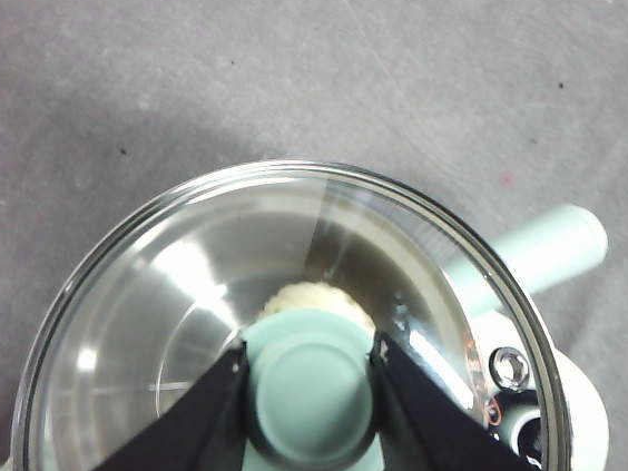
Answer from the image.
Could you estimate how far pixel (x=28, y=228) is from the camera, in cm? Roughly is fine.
34
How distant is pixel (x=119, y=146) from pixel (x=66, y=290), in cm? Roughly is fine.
23
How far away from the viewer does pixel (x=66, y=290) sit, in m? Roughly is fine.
0.15
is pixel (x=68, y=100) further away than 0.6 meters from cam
no
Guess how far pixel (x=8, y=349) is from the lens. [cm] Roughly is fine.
32
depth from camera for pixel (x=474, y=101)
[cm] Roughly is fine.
38
